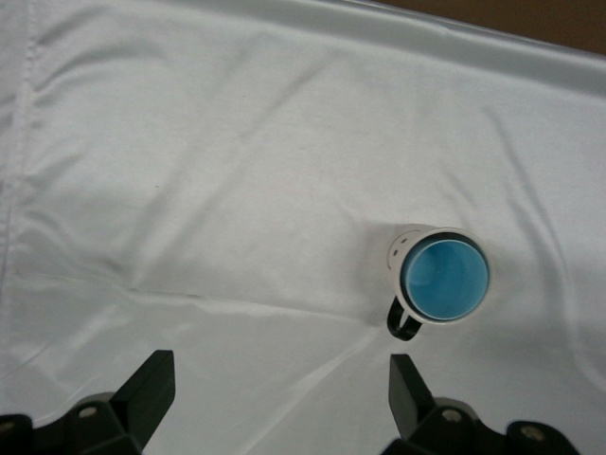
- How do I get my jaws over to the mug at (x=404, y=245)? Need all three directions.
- 10.5 cm to the right, then 3.1 cm up, then 19.4 cm forward
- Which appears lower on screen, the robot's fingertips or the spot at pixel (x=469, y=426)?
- the spot at pixel (x=469, y=426)
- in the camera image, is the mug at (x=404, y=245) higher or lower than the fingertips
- higher
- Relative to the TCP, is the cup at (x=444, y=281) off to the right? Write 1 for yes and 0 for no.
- 1
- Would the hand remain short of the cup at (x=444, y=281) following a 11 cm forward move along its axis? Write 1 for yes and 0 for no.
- 1
